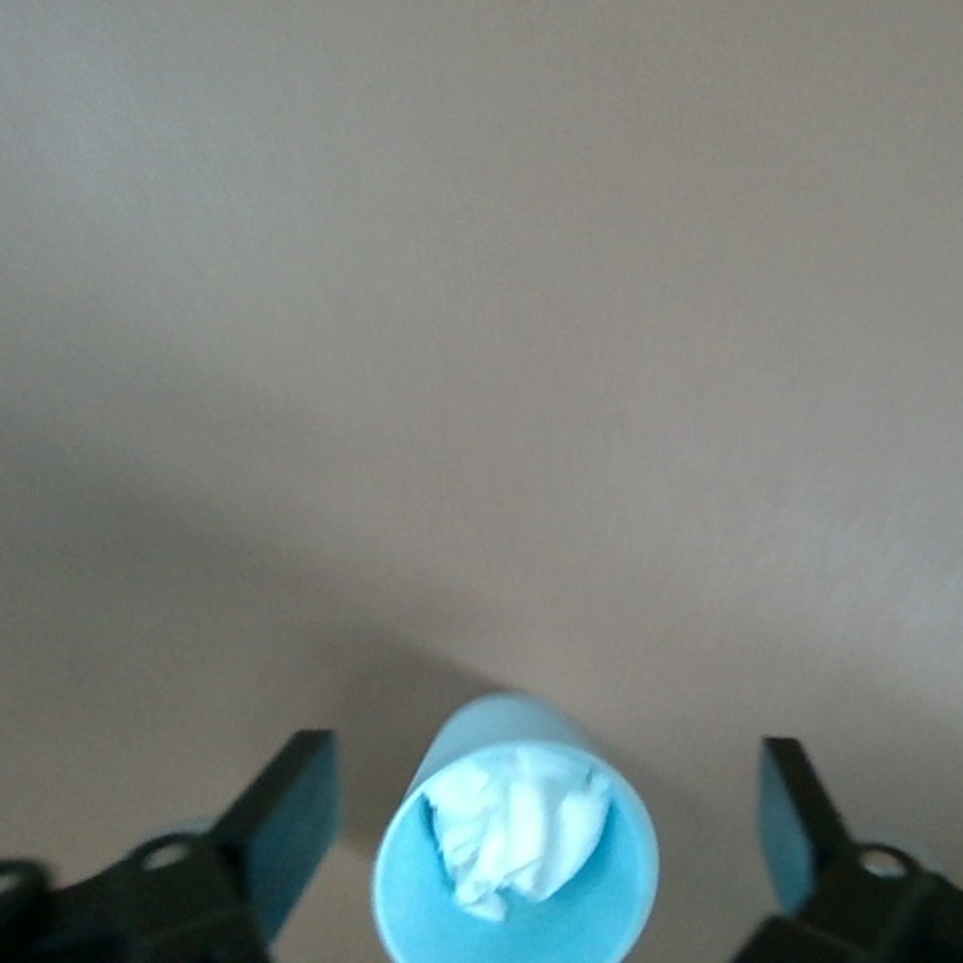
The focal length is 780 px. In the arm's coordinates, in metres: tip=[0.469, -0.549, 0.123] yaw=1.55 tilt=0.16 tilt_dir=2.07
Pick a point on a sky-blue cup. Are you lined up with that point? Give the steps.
Sky-blue cup: at (588, 921)
Spot straight below the gripper: (524, 655)
Gap right in the picture ~ 0.017 m
Gap up in the picture ~ -0.075 m
Picture right, in the arm's axes = (cos(yaw), sin(yaw)) = (cos(1.55), sin(1.55)) = (0.021, 1.000)
Picture up, in the arm's axes = (-sin(yaw), cos(yaw)) = (-1.000, 0.021)
Move = gap right * picture right + gap up * picture up = 0.017 * (0.021, 1.000) + (-0.075) * (-1.000, 0.021) = (0.075, 0.015) m
Target = tip + move = (0.469, -0.549) + (0.075, 0.015) = (0.544, -0.534) m
Distance to move = sqrt(0.075**2 + 0.015**2) = 0.076 m
Lined up (within 0.02 m)? 0.076 >= 0.02, so no
